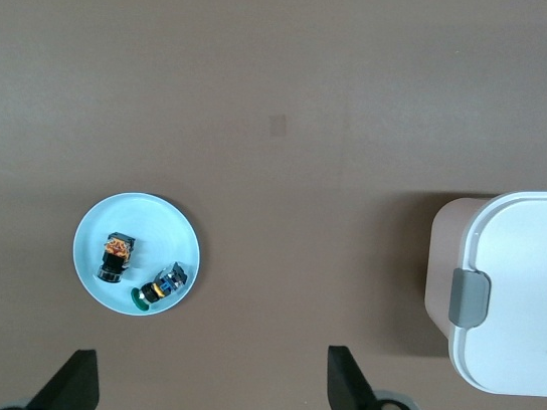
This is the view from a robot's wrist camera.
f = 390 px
Operator: If the camera stays put, does the switch need to go right or left to end up horizontally centred?
Robot: right
Operator: Camera stays still; the plate @ x=150, y=228 moves. Right or left to be horizontally centred?
Robot: right
